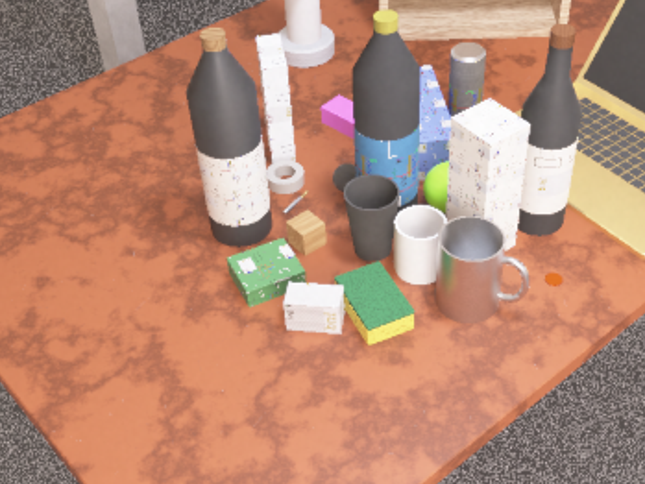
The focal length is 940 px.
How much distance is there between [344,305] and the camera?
1213 mm

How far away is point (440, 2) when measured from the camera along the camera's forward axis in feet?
5.745

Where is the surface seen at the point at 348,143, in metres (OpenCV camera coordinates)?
(0.042, -0.155, 1.477)

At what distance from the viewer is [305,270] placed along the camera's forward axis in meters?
1.275

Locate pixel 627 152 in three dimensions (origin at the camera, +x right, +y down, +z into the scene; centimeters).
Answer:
(46.0, -13.5, 140.4)

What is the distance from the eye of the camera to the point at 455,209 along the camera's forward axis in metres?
1.251

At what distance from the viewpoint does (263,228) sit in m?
1.313

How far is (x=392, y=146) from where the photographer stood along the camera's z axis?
48.34 inches

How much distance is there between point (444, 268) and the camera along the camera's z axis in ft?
3.766

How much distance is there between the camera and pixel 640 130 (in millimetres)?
1442

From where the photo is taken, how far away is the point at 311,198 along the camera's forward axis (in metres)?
1.384

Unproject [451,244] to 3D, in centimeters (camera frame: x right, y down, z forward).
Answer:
(16.6, 0.3, 119.7)
